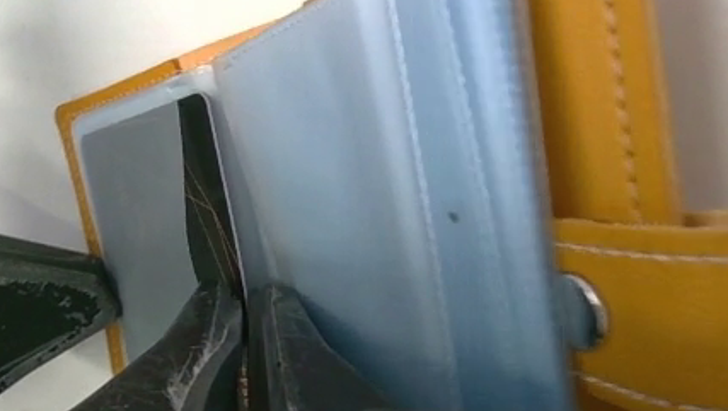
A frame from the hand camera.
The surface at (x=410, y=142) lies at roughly 10.6 cm from the camera.
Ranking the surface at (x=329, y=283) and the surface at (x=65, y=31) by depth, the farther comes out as the surface at (x=65, y=31).
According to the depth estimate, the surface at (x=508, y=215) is 9.9 cm from the camera.
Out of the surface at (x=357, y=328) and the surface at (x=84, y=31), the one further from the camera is the surface at (x=84, y=31).
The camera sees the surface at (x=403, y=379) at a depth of 11.5 cm.
